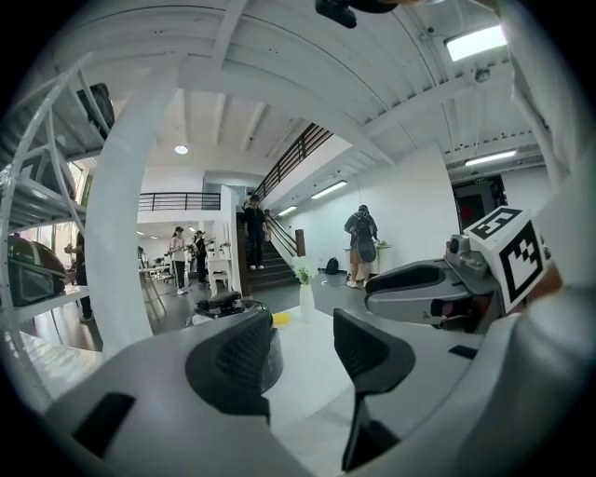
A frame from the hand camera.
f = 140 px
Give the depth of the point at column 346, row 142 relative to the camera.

around 1.970 meters

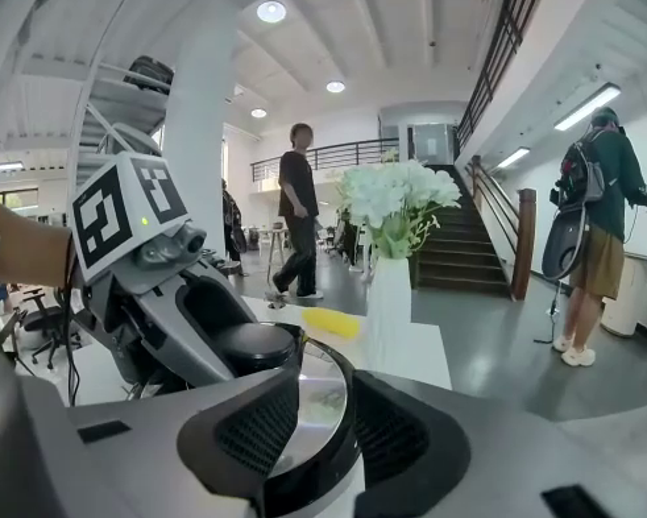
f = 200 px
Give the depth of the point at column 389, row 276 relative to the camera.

around 0.292 meters

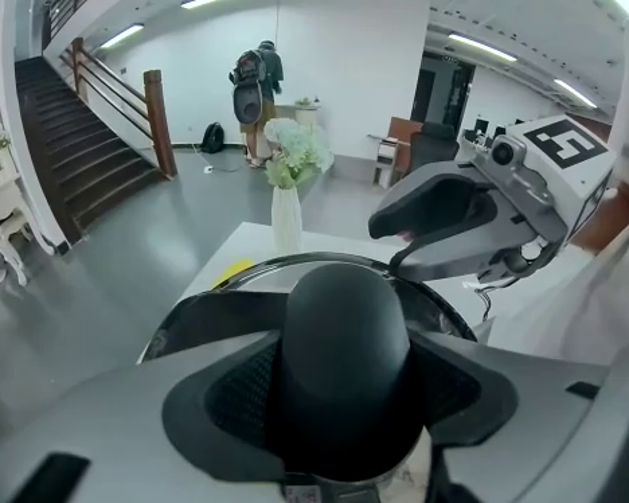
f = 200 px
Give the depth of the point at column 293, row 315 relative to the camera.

around 0.104 meters

